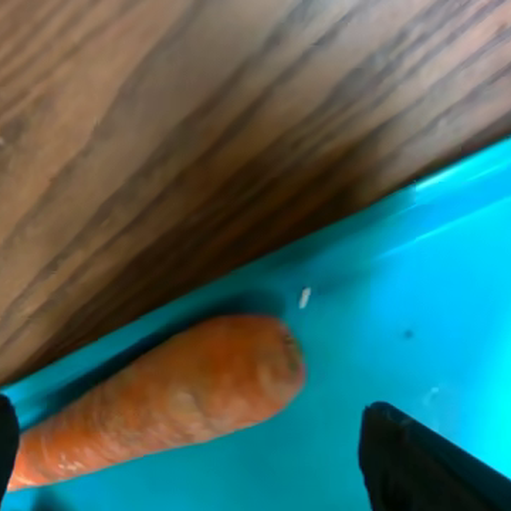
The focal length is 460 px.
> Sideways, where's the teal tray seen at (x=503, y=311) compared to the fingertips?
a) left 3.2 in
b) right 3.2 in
b
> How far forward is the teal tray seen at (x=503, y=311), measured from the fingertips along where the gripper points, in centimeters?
2.8 cm
